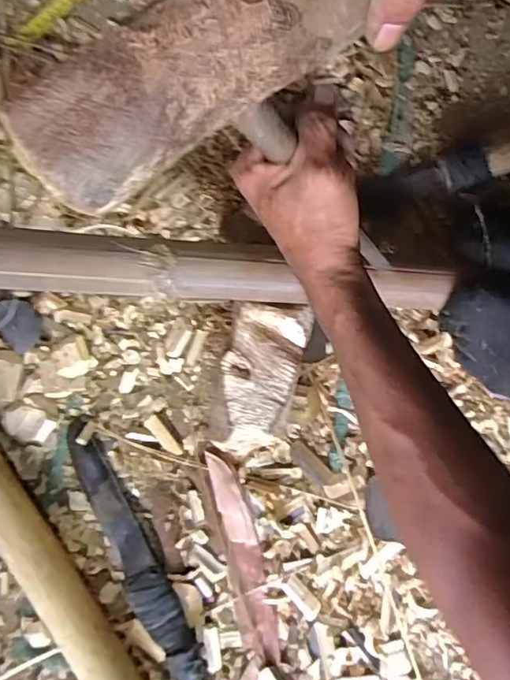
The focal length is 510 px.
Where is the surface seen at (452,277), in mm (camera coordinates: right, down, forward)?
(191, -63, 463)

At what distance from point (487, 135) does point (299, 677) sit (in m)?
0.576

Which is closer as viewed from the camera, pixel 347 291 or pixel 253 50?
pixel 253 50

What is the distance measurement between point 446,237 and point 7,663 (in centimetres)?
60.1

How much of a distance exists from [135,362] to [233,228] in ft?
0.585

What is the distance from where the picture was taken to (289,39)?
0.711ft

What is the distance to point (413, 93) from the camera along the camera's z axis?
520 millimetres

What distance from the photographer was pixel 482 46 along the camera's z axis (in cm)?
50.4

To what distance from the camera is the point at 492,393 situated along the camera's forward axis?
51.8cm

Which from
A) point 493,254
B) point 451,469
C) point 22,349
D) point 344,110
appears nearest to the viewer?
point 451,469

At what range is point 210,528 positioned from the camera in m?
0.569

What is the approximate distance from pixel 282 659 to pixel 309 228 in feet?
1.430

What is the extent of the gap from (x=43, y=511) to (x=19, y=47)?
0.509 meters

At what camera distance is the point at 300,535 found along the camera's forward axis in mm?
550

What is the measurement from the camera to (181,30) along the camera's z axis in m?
0.211

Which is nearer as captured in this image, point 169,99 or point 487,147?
point 169,99

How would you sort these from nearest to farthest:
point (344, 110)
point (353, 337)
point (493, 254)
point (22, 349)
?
1. point (353, 337)
2. point (493, 254)
3. point (344, 110)
4. point (22, 349)

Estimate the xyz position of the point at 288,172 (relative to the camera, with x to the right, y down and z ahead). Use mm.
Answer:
(23, -107, 304)

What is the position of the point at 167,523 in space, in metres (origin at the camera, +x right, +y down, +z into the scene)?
(-0.078, 0.169, 0.570)

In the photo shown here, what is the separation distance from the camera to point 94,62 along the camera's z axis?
219mm

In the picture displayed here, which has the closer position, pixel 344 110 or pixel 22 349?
pixel 344 110

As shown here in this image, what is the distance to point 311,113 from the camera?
0.299m

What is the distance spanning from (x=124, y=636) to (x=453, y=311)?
0.442 m
